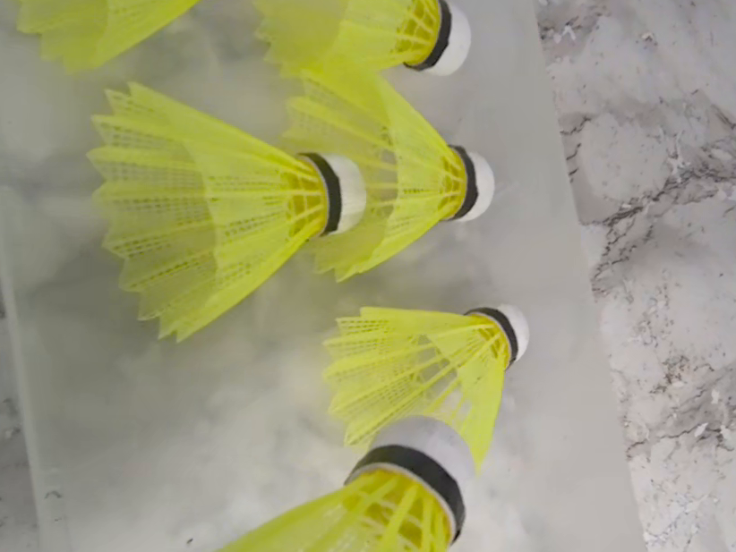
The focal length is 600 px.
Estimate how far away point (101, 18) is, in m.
0.158
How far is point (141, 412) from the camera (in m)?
0.186
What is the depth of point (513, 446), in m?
0.252
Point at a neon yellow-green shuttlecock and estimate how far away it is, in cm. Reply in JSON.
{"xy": [211, 204], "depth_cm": 15.1}
